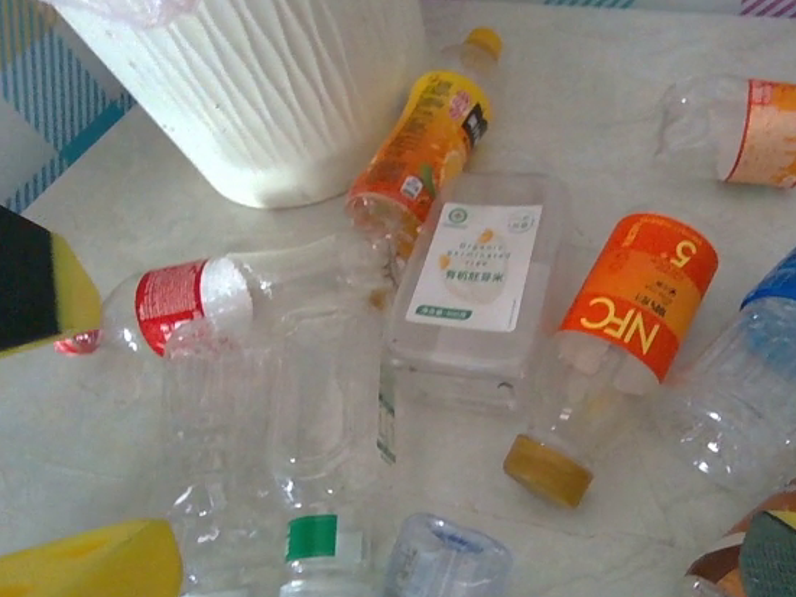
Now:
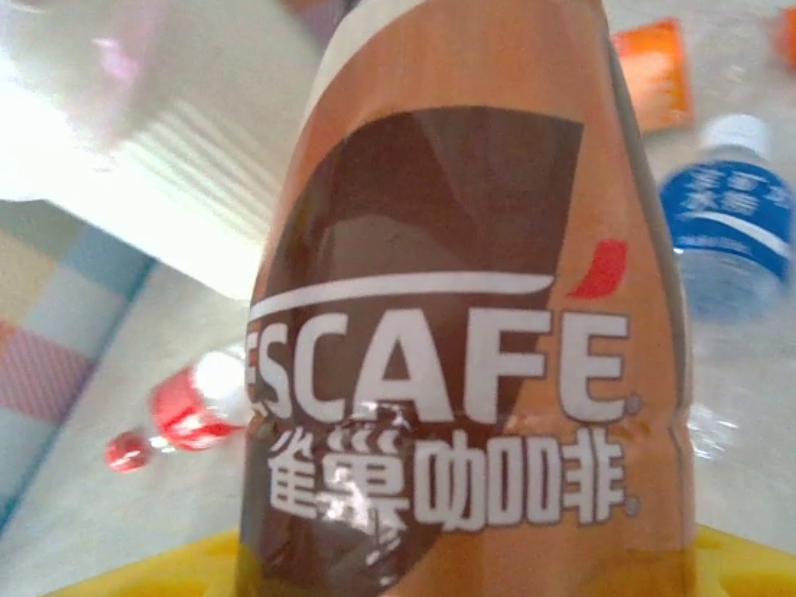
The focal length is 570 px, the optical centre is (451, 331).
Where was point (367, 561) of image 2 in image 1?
moved
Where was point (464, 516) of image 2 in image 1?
out of view
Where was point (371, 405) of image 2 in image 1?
out of view
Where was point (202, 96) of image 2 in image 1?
out of view
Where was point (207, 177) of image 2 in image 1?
[281, 58]
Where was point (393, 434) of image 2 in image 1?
out of view
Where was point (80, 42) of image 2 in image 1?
out of view
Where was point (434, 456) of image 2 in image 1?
out of view
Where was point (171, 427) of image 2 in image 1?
[157, 327]
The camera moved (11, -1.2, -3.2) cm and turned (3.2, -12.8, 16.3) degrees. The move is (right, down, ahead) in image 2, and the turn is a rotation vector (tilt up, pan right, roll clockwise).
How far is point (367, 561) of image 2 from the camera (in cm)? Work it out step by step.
In image 1: it moved, so can't triangulate
Depth ≈ 5.1 cm
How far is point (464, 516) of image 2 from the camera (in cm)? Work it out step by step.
In image 1: out of view, so can't triangulate
Depth ≈ 5.1 cm
